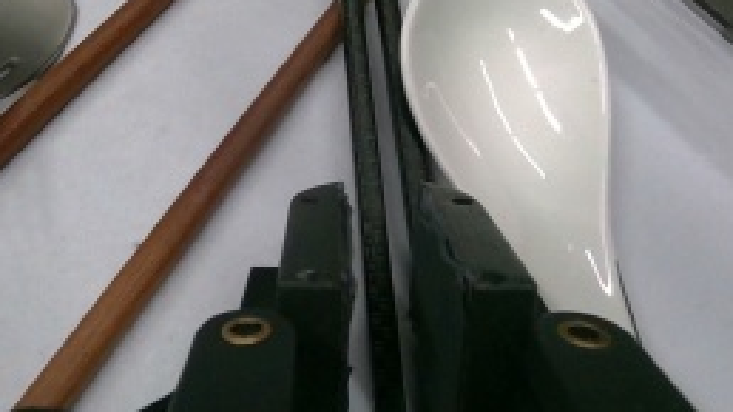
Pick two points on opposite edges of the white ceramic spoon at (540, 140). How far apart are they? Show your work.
Actual span ~ 3.8 cm
Opposite edges: (429, 152), (610, 133)
Apparent span = sqrt((610 - 429)**2 + (152 - 133)**2) = 182 px
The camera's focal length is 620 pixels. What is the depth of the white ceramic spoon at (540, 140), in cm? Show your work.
Depth = focal length * actual span / apparent span = 620 * 3.8 / 182 = 12.9 cm
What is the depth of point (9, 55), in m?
0.135
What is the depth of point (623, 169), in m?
0.133
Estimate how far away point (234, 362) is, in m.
0.063
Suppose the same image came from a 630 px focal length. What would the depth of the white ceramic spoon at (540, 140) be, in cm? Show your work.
Depth = focal length * actual span / apparent span = 630 * 3.8 / 182 = 13.2 cm
